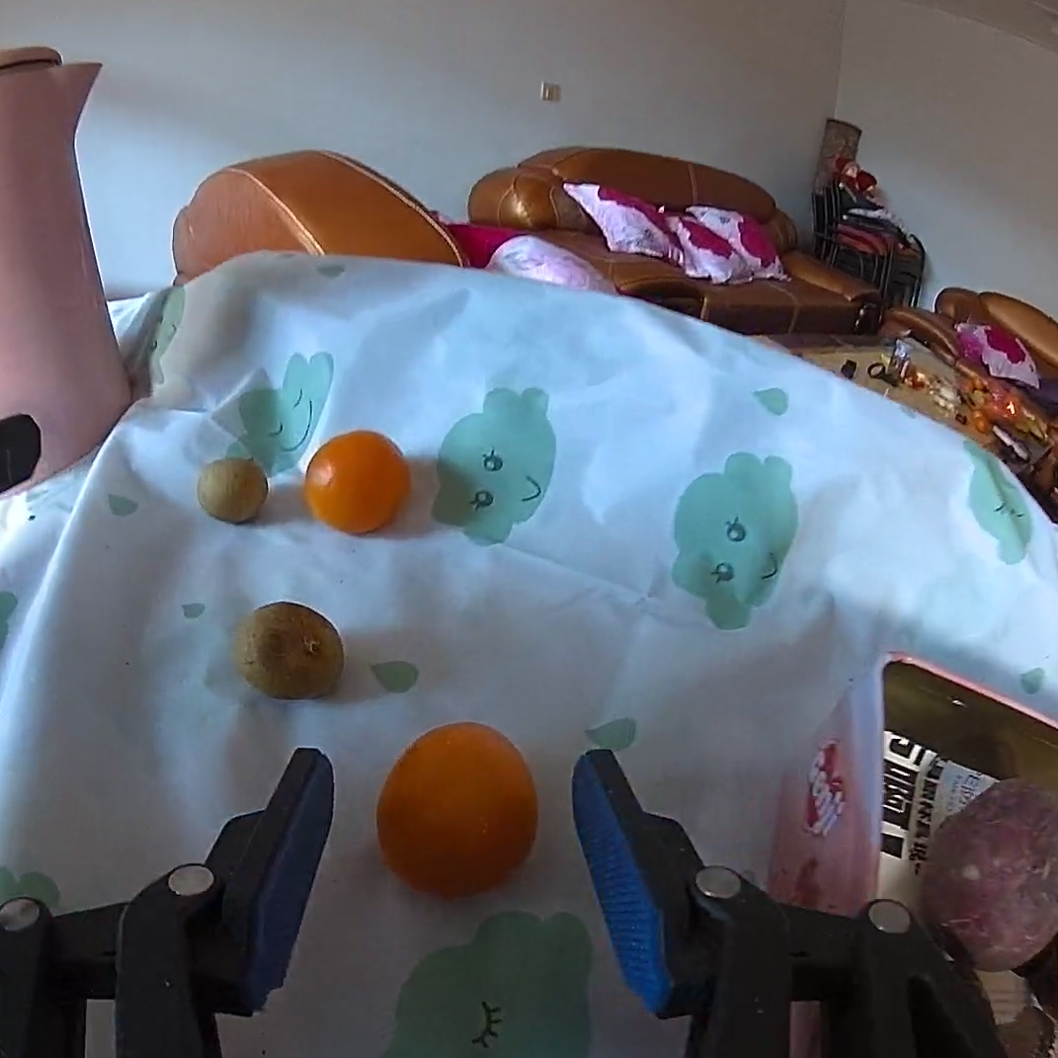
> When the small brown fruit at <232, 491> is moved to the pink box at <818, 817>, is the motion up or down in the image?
down
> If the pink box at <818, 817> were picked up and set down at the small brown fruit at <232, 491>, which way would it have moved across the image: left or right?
left
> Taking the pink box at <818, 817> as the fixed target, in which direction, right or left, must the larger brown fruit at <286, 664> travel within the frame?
right
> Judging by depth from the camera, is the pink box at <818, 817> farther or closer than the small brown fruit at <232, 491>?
closer
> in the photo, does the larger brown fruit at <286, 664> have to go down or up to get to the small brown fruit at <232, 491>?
up
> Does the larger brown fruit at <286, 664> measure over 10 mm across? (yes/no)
yes
